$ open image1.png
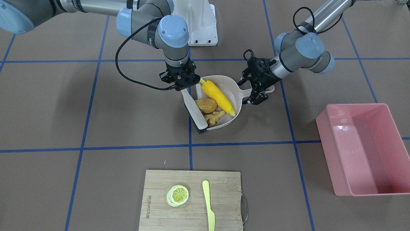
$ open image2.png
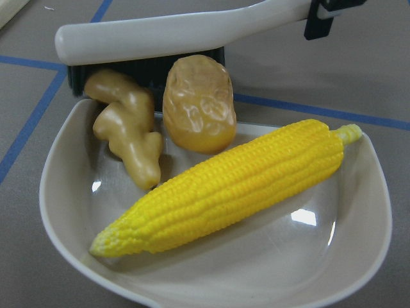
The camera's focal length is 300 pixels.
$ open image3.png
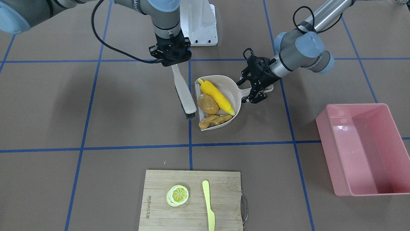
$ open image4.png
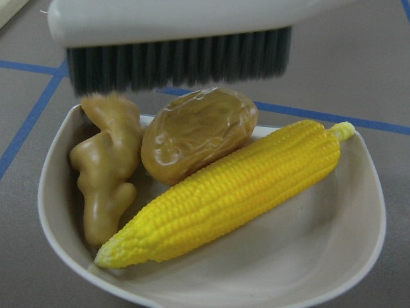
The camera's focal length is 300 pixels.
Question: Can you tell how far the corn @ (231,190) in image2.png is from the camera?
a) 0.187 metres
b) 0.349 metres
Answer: a

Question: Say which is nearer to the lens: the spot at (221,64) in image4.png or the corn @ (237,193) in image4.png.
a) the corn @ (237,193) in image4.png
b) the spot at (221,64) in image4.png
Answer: b

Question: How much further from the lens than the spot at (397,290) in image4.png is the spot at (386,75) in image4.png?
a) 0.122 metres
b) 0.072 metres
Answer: a

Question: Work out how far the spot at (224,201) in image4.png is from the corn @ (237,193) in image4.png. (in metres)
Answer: 0.010 metres

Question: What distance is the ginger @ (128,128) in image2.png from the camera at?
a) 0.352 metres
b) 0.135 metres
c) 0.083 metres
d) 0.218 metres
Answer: d

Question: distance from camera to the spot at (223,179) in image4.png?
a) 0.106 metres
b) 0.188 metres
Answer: b

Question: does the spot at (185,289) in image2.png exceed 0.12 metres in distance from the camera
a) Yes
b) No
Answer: a

